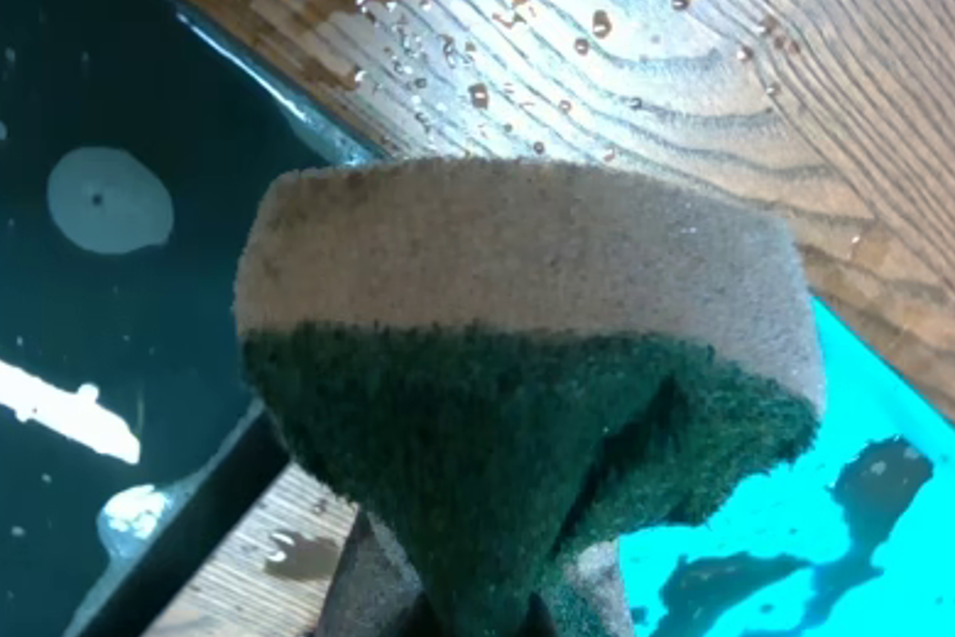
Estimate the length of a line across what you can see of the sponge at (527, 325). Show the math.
True span ≈ 4.4 cm
Opposite edges: (407, 162), (671, 521)
Span in the image = sqrt((671 - 407)^2 + (521 - 162)^2) = 446 px
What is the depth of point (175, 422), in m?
0.270
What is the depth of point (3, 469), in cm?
26.6
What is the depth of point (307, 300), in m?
0.067
